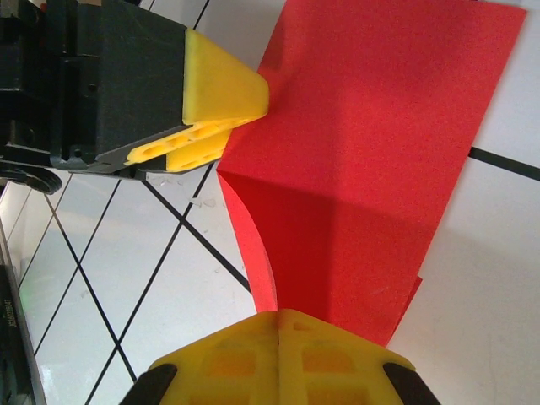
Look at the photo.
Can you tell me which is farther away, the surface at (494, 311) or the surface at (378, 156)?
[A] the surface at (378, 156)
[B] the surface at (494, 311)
A
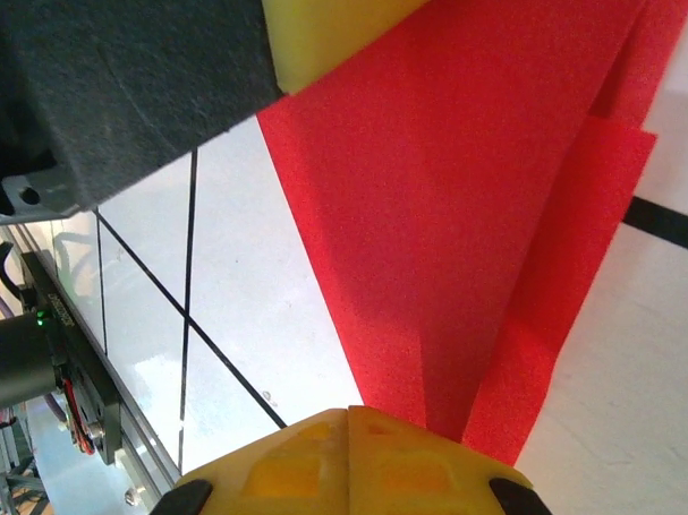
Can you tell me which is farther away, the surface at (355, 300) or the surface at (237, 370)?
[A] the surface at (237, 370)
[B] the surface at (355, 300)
A
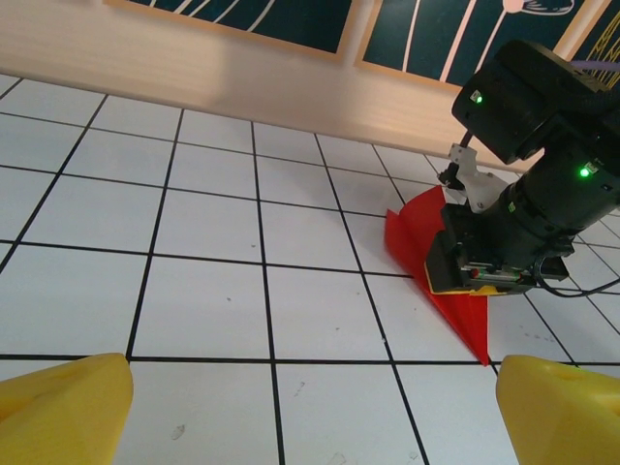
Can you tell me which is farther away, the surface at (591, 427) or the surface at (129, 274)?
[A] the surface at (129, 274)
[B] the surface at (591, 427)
A
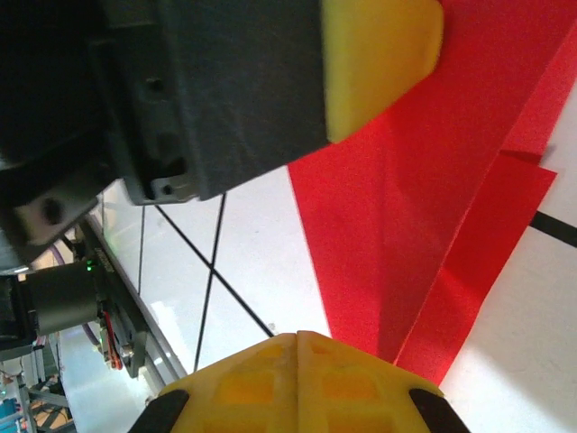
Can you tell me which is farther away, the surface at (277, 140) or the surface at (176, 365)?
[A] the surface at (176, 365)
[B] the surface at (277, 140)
A
